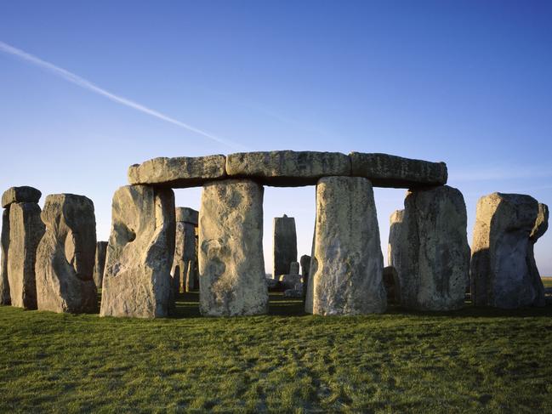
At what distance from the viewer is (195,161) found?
8.66m

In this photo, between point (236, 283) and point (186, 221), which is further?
point (186, 221)

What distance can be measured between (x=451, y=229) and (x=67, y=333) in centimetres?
660

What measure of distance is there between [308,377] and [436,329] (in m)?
2.76

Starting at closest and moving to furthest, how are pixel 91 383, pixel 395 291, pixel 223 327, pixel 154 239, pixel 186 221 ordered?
pixel 91 383
pixel 223 327
pixel 154 239
pixel 395 291
pixel 186 221

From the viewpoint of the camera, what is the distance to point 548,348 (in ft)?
19.6

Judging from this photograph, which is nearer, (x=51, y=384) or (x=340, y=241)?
(x=51, y=384)

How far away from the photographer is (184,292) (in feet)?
47.6

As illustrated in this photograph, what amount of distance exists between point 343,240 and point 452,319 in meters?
2.05

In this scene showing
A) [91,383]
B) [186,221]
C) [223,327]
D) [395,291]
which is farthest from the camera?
[186,221]

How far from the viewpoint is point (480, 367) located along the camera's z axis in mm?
5234

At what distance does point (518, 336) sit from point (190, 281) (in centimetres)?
1043

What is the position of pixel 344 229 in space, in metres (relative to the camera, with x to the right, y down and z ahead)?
(1.12, 0.36, 8.36)

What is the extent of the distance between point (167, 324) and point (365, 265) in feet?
10.6

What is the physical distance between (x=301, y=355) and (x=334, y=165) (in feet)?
12.1

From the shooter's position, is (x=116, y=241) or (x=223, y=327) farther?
(x=116, y=241)

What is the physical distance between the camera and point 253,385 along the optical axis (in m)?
4.74

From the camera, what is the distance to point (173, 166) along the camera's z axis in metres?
8.71

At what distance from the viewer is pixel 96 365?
5.52m

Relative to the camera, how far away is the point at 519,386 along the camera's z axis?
15.5 ft

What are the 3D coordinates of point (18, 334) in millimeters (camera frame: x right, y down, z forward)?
(-3566, 1765, 7109)

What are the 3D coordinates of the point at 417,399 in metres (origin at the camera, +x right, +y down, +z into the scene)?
(1.19, 1.63, 4.34)

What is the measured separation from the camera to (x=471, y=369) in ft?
17.1
